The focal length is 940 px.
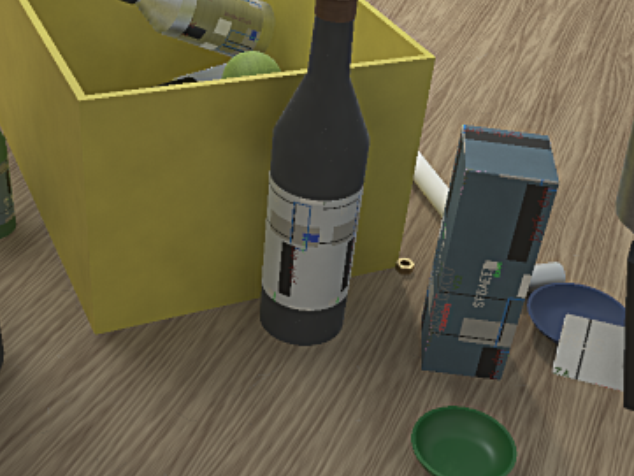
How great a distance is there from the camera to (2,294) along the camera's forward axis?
83.5 centimetres

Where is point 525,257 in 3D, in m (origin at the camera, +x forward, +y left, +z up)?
(0.728, -0.162, -0.015)

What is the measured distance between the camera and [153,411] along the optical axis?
736mm

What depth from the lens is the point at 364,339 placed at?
0.830 m

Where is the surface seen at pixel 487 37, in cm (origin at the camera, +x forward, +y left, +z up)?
(142.2, -25.4, 29.8)

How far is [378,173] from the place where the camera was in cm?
84.4

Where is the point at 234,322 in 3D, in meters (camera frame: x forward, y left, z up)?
(0.833, 0.073, -0.075)

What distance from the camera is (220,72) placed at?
40.45 inches

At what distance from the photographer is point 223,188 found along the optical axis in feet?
2.551

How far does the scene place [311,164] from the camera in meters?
0.713

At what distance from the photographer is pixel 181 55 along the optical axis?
1141 millimetres

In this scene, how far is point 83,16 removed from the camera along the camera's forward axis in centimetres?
106.2
